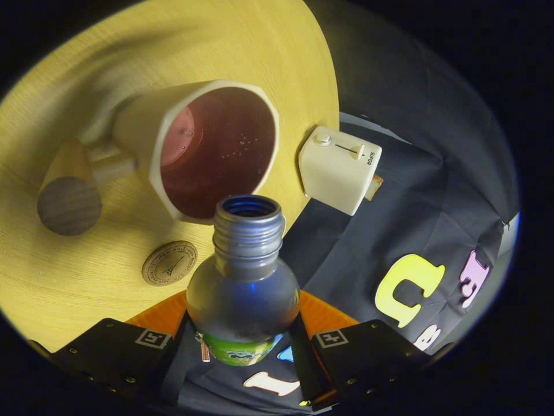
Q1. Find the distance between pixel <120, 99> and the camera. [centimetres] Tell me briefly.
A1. The distance from the camera to pixel <120, 99> is 8.3 cm.

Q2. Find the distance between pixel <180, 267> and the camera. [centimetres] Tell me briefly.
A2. The distance from the camera to pixel <180, 267> is 23.3 cm.

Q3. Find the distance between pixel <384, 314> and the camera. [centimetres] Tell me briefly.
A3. The distance from the camera to pixel <384, 314> is 48.7 cm.

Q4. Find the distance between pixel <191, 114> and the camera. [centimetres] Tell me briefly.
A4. The distance from the camera to pixel <191, 114> is 12.1 cm.

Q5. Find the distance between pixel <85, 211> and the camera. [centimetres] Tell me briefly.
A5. The distance from the camera to pixel <85, 211> is 9.6 cm.

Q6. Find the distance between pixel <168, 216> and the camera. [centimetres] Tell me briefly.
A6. The distance from the camera to pixel <168, 216> is 18.4 cm.

